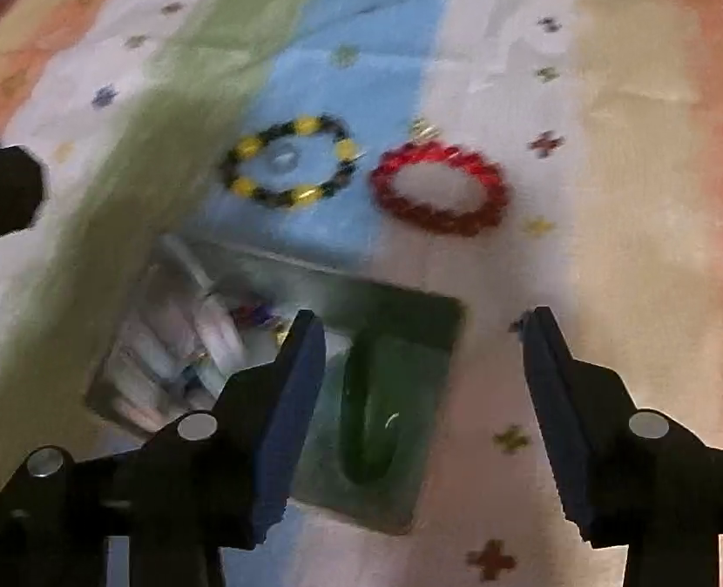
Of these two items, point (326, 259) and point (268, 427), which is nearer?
point (268, 427)

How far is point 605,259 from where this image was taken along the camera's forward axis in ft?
0.854

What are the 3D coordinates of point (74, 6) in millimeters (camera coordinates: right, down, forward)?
(-308, -273, 436)

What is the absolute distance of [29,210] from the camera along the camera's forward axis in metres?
0.101

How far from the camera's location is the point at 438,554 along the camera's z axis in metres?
0.213

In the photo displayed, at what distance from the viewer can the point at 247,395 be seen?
9.6cm

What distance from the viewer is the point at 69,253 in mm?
304

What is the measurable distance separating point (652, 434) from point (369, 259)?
0.716 ft

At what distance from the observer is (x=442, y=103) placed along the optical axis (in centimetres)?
31.9

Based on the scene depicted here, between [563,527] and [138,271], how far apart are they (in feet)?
0.845

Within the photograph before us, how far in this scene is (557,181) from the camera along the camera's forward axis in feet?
0.930

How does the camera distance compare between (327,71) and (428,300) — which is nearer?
(428,300)

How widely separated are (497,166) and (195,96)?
21.9cm

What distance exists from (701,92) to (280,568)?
0.383 metres

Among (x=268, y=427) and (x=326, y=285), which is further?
(x=326, y=285)

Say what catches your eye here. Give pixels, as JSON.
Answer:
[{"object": "smooth green bangle", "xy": [360, 411]}]

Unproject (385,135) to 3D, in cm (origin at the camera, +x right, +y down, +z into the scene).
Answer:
(1.4, -9.6, 31.7)

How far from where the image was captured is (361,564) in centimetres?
21.6
